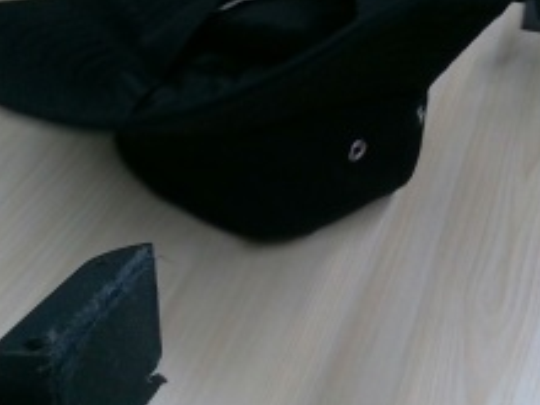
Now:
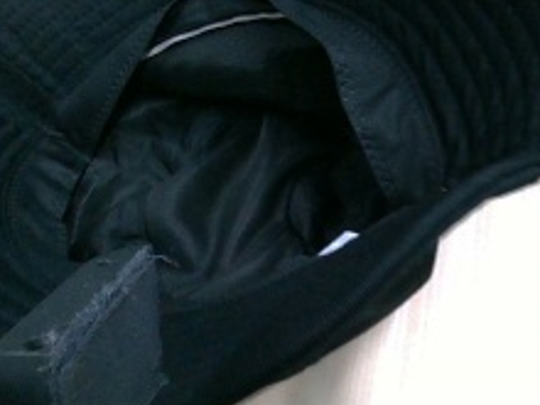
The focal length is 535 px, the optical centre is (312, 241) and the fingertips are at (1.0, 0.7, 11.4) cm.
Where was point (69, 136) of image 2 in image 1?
[147, 64]
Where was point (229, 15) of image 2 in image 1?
out of view
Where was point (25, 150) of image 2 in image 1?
[113, 63]
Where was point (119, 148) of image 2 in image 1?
[183, 81]
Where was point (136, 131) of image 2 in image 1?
[199, 71]
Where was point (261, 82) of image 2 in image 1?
[301, 39]
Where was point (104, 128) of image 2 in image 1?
[174, 61]
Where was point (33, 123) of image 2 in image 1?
[122, 48]
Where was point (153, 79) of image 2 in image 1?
[219, 30]
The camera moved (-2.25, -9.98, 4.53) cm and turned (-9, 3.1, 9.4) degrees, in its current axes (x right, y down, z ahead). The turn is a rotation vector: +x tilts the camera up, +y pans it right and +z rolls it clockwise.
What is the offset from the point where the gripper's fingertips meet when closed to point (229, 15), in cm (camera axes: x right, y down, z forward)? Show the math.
Same point in image 1: out of view, so can't triangulate
Depth ≈ 27.2 cm
Right of the camera = (x - centre x) * depth / focal length = (229 - 312) * 27.2 / 535 = -4.2 cm
Down from the camera = (y - centre y) * depth / focal length = (15 - 241) * 27.2 / 535 = -11.5 cm
From the fingertips = (right, down, depth) - fingertips = (-4.2, -11.5, 27.2) - (1.0, 0.7, 11.4) = (-5.2, -12.2, 15.8) cm
Between the fingers? no
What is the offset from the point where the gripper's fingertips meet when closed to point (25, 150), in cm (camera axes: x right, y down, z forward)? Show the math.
Same point in image 1: (113, 63)
Lens distortion: small
Corrected for the turn = (113, 63) rotated by (9, -3.1, -9.4) degrees = (29, 0)
Disparity in y = 0 - 150 = -150 px
Pixels from centre = 0 - 241 = -241 px
Depth = (focal length * move down - pixels from centre * move ahead) / disparity = (535 * (-9.98) - (-241) * 4.53) / (-150) = (-5339.3 - (-1091.73)) / (-150) = -4247.57 / (-150) = 28.3 cm
Right of the camera = (x - centre x) * depth / focal length = (25 - 312) * 28.3 / 535 = -15.2 cm
Down from the camera = (y - centre y) * depth / focal length = (150 - 241) * 28.3 / 535 = -4.8 cm
From the fingertips = (right, down, depth) - fingertips = (-15.2, -4.8, 28.3) - (1.0, 0.7, 11.4) = (-16.2, -5.5, 16.9) cm
Between the fingers? no
